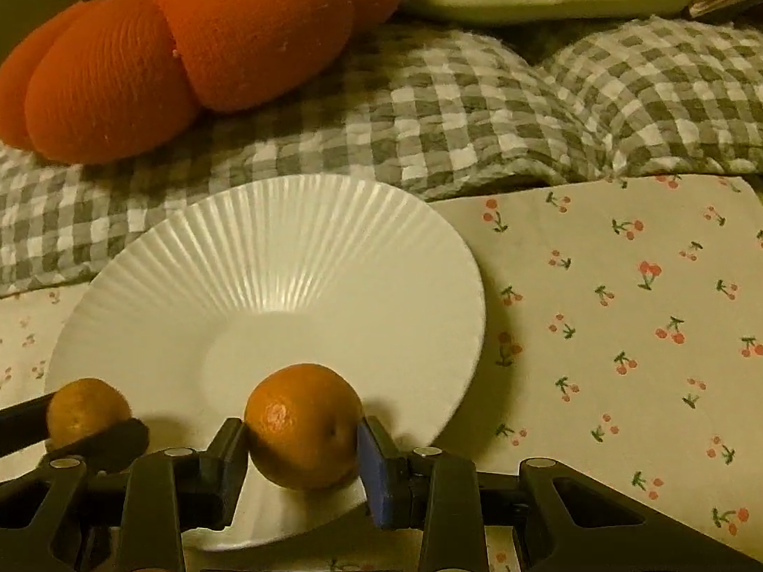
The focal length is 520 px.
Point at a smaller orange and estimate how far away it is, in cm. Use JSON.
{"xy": [303, 412], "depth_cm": 13.8}
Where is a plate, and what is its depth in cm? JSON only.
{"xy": [342, 273], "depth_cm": 26.6}
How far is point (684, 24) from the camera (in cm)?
29.7
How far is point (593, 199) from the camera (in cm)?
24.7
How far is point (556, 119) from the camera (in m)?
0.29
